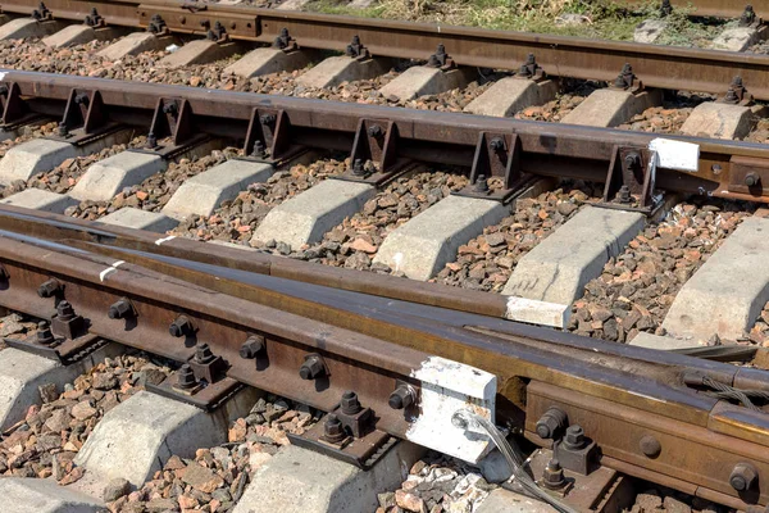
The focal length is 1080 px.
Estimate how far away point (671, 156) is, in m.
5.770
